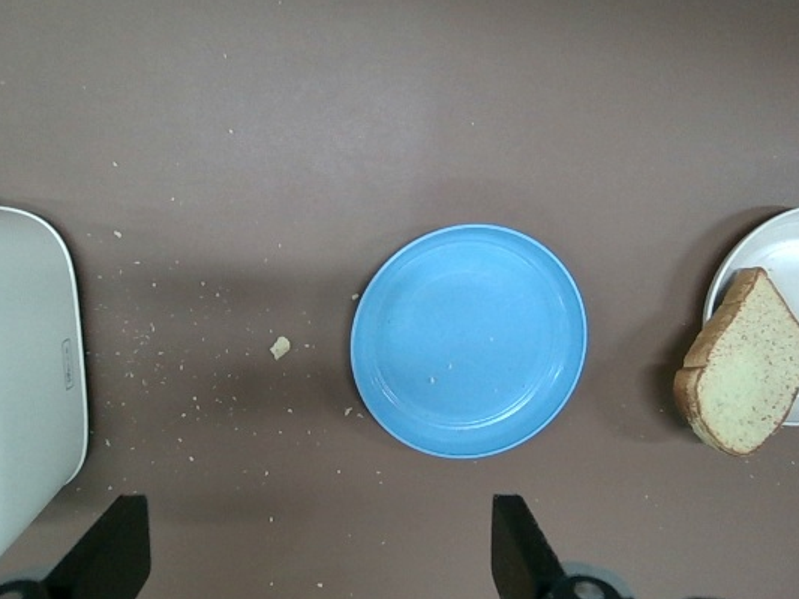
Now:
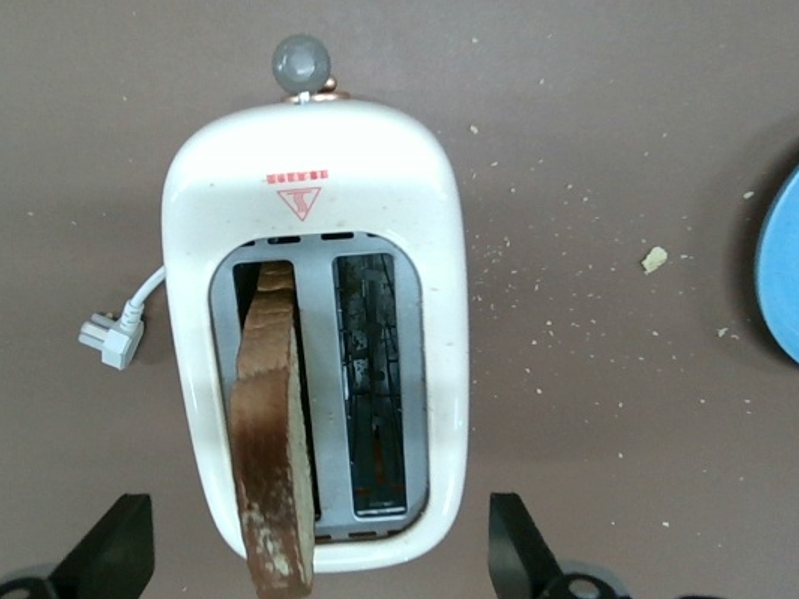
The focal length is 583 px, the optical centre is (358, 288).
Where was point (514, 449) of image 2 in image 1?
[174, 512]
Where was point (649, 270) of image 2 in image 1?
[277, 356]
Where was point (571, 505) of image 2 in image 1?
[232, 565]
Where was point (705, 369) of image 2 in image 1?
[337, 443]
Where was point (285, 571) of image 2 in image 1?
out of view
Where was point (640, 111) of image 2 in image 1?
[258, 226]
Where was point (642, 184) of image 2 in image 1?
[265, 285]
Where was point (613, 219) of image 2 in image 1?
[243, 312]
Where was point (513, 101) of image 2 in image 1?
[150, 212]
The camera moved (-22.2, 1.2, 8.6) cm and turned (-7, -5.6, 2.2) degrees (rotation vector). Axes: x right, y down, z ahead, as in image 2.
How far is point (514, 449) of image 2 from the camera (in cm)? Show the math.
Match in image 1: (174, 512)
Lens distortion: small
With the camera's turn undone = (174, 512) rotated by (7, 5.6, -2.2) degrees = (247, 435)
Shift in x = 247 - 514 = -267 px
Pixels from centre = 247 - 358 = -111 px
Depth = (focal length × move right - pixels from centre × move ahead) / shift = (583 × (-22.2) - (-111) × 8.6) / (-267) = (-12942.6 - (-954.6)) / (-267) = -11988 / (-267) = 44.9 cm
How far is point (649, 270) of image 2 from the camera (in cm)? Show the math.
Match in image 1: (277, 356)
Lens distortion: small
With the camera's turn undone = (277, 356) rotated by (7, 5.6, -2.2) degrees = (336, 286)
Shift in x = 336 - 649 = -313 px
Pixels from centre = 336 - 358 = -22 px
Depth = (focal length × move right - pixels from centre × move ahead) / shift = (583 × (-22.2) - (-22) × 8.6) / (-313) = (-12942.6 - (-189.2)) / (-313) = -12753.4 / (-313) = 40.7 cm
